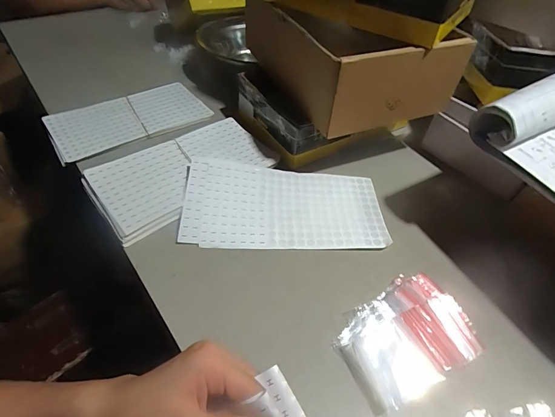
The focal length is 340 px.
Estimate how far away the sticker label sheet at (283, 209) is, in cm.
43.4
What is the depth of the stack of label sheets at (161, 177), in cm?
46.6
